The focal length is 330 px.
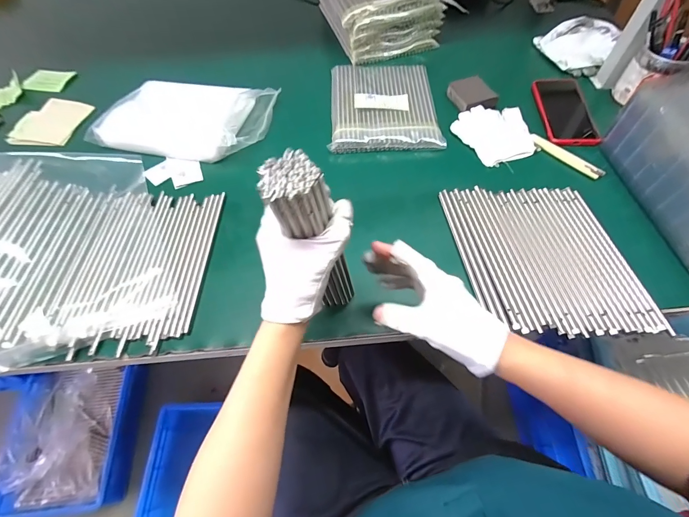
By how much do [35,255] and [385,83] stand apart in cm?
60.1

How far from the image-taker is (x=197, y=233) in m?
0.487

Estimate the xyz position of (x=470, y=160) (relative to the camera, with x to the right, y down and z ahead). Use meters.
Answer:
(0.204, -0.156, 0.532)

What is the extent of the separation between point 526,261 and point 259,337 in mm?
345

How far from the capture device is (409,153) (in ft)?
1.831

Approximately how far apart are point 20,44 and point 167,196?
88.2 cm

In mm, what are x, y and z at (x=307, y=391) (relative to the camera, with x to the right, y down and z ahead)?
(-63, 227, 572)

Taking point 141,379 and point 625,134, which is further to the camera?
point 141,379

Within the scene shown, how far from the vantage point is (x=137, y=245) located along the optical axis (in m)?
0.473

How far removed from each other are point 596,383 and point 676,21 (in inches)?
22.95

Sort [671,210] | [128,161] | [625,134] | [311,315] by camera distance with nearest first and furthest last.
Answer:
[311,315] < [671,210] < [625,134] < [128,161]

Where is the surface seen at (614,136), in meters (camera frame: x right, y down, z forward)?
(0.408, -0.184, 0.495)

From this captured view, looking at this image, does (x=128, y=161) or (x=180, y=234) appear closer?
(x=180, y=234)

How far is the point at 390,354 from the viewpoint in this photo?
1.640ft

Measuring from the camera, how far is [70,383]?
3.248ft

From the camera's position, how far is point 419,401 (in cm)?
47.5

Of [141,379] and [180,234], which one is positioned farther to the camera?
[141,379]

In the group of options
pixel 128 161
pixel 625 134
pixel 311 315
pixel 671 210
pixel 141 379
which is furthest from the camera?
pixel 141 379

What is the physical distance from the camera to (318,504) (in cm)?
45.8

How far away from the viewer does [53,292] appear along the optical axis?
0.427 metres

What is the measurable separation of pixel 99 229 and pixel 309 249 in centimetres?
38.1

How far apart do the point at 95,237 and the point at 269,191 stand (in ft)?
1.259

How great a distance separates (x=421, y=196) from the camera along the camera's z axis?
1.640ft
